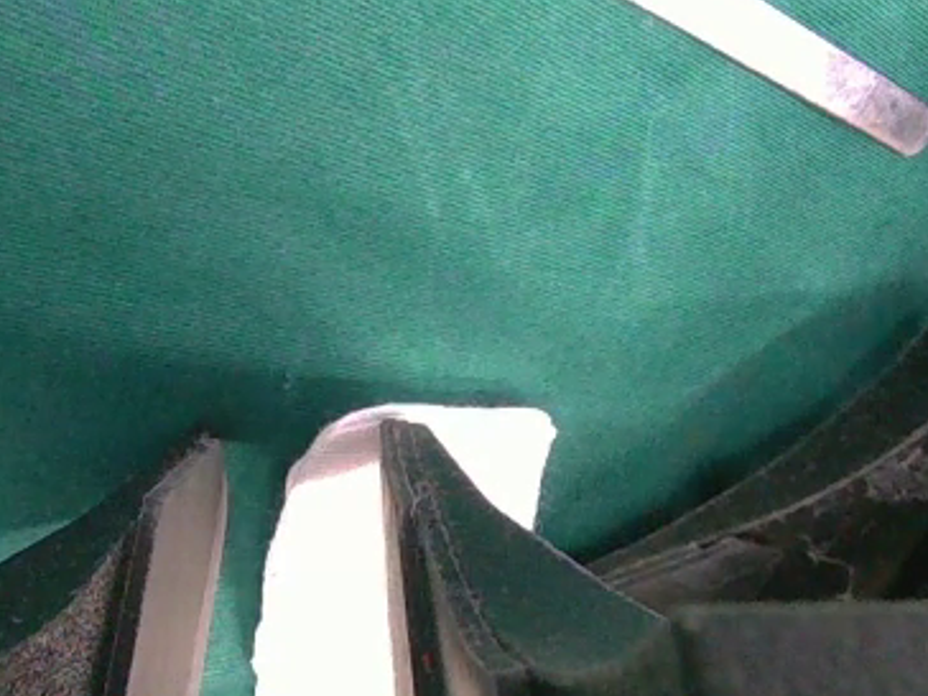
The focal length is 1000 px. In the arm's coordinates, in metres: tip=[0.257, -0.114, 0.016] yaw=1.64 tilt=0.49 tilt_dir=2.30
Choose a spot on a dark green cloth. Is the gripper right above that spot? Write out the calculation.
Dark green cloth: at (26, 100)
Going straight down, the gripper lands at: (293, 436)
Offset right in the picture ≈ -0.029 m
Offset up in the picture ≈ 0.058 m
Picture right, in the arm's axes = (cos(yaw), sin(yaw)) = (cos(1.64), sin(1.64)) = (-0.069, 0.998)
Picture up, in the arm's axes = (-sin(yaw), cos(yaw)) = (-0.998, -0.069)
Move = offset right × picture right + offset up × picture up = -0.029 × (-0.069, 0.998) + 0.058 × (-0.998, -0.069) = (-0.056, -0.033) m
Target = tip + move = (0.257, -0.114) + (-0.056, -0.033) = (0.201, -0.147) m
Distance to move = √((-0.056)² + (-0.033)²) = 0.065 m
Lined up (within 0.02 m)? 0.065 ≥ 0.02, so no
